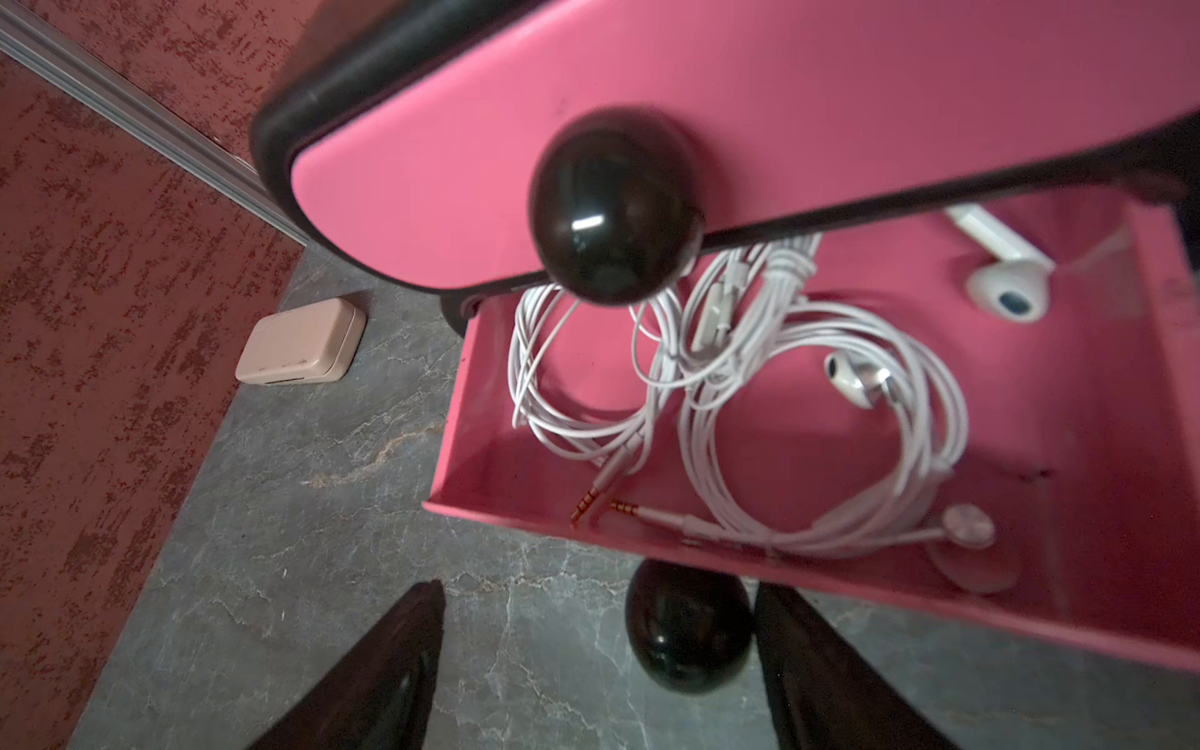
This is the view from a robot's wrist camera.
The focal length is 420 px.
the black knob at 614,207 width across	2.7 centimeters
